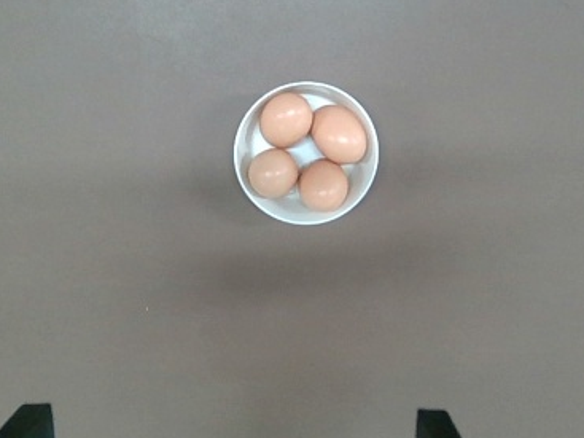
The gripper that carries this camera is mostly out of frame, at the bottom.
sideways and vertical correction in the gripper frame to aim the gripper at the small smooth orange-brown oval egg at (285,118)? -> Right: 18 mm; up: 83 mm.
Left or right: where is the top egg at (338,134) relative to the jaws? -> Right.
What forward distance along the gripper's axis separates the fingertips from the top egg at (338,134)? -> Roughly 351 mm.
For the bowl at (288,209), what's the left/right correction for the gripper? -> Right: 21 mm.
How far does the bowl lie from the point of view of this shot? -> Roughly 525 mm.
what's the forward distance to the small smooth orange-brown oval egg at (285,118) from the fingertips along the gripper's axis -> Roughly 347 mm.
